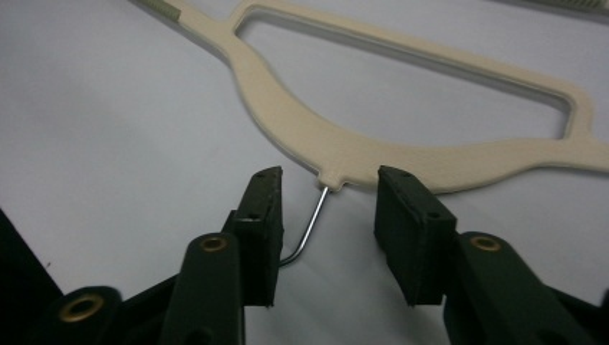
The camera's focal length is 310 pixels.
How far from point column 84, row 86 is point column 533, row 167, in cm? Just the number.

19.5

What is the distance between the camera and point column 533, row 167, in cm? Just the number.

11.1

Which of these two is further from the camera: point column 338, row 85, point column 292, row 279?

point column 338, row 85

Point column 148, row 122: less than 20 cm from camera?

Yes

